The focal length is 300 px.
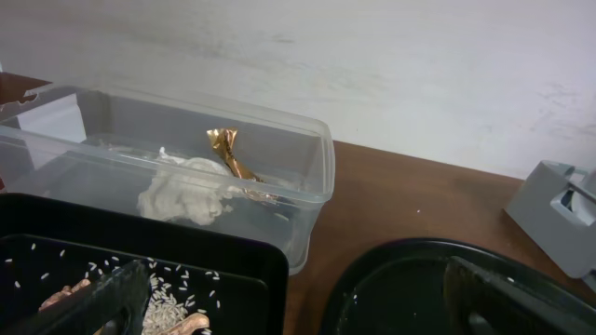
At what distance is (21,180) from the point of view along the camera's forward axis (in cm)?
31.2

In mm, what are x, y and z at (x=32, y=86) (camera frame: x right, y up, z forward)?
(-502, 155, 561)

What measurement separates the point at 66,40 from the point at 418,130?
2.308 ft

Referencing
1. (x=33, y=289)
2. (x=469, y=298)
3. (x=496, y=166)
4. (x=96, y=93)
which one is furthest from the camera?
(x=496, y=166)

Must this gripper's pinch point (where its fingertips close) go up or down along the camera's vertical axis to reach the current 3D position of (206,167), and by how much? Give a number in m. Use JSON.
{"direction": "up", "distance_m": 0.036}

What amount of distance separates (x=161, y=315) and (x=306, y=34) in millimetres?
484

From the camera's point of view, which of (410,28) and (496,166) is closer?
(410,28)

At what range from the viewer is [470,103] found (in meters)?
0.601

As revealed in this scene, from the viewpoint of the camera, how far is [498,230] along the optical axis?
47.9 centimetres

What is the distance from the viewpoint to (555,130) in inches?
24.70

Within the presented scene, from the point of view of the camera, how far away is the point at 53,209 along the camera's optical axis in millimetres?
273

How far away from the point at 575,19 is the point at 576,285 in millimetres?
448

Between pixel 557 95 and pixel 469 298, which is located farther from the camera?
pixel 557 95

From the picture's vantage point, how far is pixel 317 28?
53.7 centimetres

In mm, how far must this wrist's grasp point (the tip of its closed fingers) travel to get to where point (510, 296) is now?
56

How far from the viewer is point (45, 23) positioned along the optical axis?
541 millimetres

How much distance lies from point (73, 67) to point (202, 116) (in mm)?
361

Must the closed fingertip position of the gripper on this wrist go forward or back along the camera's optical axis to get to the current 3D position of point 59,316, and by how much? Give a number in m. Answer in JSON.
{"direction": "back", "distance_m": 0.034}

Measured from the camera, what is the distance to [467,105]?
60.4 centimetres

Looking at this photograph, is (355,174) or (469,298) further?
(355,174)

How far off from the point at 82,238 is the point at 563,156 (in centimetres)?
87.6

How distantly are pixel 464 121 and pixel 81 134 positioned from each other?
666 mm

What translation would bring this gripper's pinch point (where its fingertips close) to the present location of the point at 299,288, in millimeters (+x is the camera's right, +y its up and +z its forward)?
(1, -87, 206)

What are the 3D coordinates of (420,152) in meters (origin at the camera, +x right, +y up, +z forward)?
(0.264, 0.036, 0.658)

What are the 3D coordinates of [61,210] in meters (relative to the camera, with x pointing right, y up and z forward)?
(-0.217, -0.038, 0.273)

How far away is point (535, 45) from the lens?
544 millimetres

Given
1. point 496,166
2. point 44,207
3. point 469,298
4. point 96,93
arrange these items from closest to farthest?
1. point 469,298
2. point 44,207
3. point 96,93
4. point 496,166
